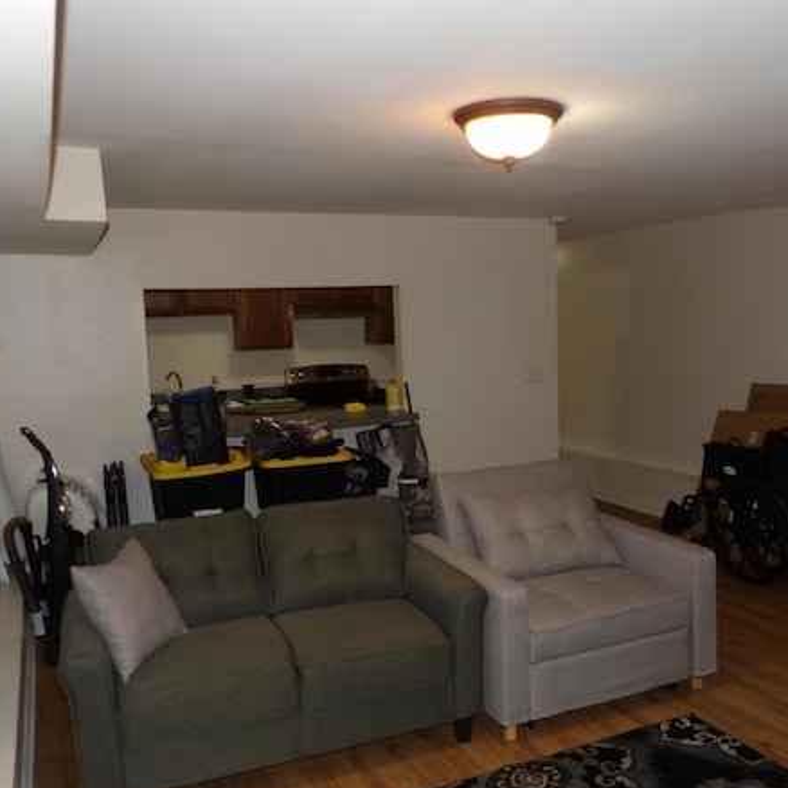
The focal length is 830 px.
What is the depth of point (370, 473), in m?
4.887
